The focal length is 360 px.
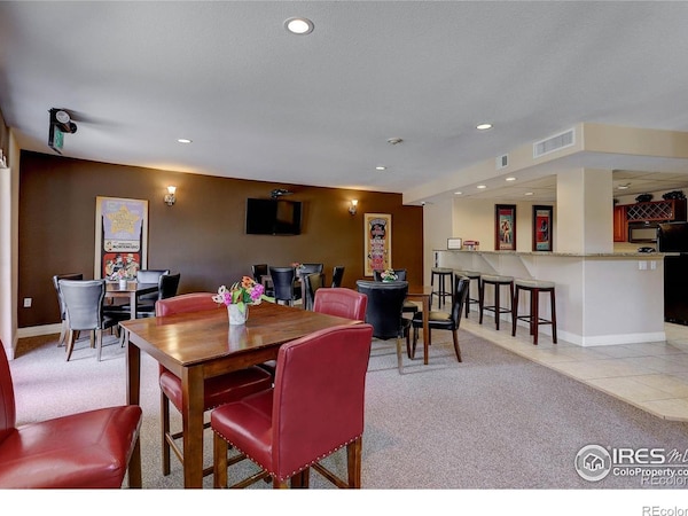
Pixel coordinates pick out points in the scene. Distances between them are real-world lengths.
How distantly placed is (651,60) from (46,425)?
3959mm

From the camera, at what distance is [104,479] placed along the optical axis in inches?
47.4

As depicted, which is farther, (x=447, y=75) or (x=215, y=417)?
(x=447, y=75)

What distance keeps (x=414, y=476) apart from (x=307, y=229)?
5753mm

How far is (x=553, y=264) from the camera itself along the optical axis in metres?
4.79

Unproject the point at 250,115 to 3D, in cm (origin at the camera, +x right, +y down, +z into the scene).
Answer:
(-89, -137, 345)

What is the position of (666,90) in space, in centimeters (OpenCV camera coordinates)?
(260, -135, 285)

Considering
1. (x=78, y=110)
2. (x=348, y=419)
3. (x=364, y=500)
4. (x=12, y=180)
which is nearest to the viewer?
(x=364, y=500)

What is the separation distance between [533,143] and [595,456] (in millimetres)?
3362

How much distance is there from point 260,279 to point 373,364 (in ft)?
10.3

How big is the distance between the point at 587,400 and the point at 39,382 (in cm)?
462

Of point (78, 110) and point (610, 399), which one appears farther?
point (78, 110)

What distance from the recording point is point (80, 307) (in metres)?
3.79

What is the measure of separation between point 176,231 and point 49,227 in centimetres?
162

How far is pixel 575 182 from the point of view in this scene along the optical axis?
4473 millimetres

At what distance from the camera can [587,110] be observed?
10.7 ft

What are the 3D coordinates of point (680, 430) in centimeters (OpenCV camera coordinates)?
(221, 113, 232)

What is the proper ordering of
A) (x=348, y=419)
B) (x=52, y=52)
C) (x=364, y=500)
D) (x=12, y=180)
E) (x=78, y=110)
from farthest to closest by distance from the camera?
(x=12, y=180), (x=78, y=110), (x=52, y=52), (x=348, y=419), (x=364, y=500)

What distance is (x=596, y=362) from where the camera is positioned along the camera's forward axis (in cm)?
366

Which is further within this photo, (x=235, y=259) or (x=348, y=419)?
(x=235, y=259)

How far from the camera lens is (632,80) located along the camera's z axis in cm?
271

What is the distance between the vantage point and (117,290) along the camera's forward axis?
13.5ft

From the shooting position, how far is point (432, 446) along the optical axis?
2.18 m
